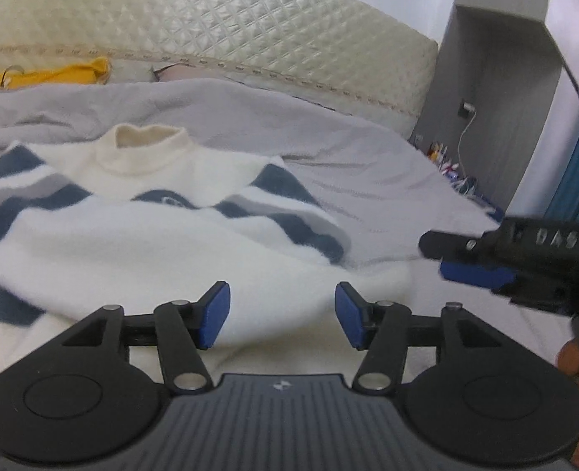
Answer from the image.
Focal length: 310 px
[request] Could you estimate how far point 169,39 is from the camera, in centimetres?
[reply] 71.1
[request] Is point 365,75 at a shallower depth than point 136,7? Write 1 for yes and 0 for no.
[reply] 0
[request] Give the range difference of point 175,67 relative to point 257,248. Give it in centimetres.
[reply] 47.3
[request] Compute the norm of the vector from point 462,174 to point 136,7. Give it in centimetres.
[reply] 152.9
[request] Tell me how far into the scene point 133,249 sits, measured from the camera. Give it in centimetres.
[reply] 22.6
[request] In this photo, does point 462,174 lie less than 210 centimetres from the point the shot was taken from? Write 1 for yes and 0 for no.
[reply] 1
